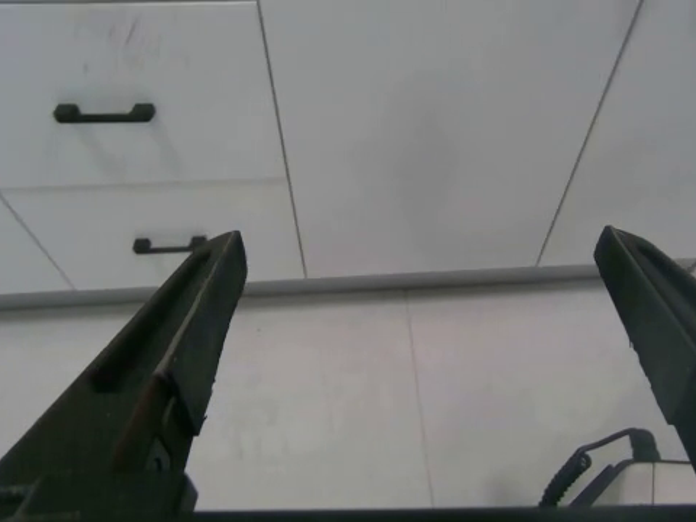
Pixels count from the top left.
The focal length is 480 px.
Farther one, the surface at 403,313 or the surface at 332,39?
The surface at 403,313
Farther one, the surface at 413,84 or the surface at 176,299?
The surface at 413,84
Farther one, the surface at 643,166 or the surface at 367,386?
The surface at 367,386
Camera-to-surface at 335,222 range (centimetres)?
About 70.2 centimetres
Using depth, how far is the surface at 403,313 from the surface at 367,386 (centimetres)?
About 15.8 centimetres
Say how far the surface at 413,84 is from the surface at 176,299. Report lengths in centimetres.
About 50.1 centimetres
